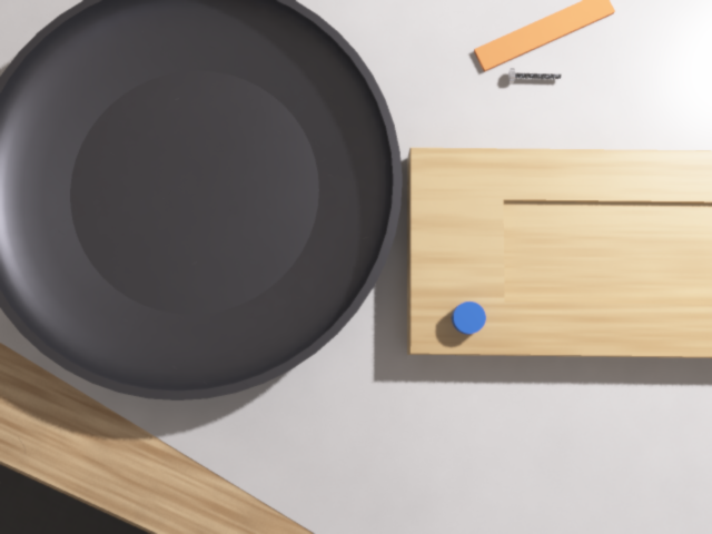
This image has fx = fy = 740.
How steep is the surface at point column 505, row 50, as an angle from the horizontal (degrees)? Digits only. 0
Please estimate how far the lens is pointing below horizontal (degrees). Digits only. 83
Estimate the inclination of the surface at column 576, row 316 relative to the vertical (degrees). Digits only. 90
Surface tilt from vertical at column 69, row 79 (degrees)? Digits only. 67
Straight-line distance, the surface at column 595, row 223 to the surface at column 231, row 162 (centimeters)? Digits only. 18.1
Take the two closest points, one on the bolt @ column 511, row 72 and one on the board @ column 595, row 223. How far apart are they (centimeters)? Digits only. 3.9
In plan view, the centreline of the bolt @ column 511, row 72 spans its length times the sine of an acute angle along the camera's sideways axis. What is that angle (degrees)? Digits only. 88
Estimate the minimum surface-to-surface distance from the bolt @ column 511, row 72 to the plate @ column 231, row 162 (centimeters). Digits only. 6.8
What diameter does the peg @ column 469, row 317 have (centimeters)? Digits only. 1.5
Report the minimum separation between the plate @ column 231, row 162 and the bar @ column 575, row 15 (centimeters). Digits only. 6.0
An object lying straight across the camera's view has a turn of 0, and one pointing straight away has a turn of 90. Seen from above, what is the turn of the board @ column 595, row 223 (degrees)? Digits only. 1
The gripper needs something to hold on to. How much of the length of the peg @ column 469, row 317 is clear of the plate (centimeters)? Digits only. 0.9
